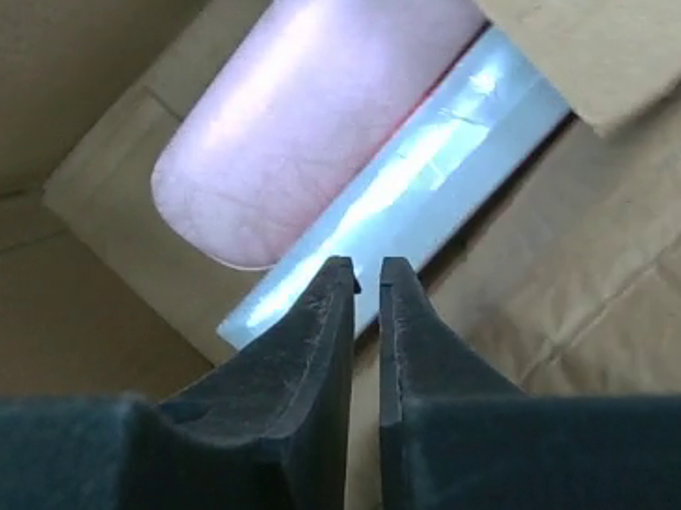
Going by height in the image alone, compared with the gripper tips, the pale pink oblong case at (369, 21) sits higher.
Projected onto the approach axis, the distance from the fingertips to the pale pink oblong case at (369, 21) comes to 78 mm.
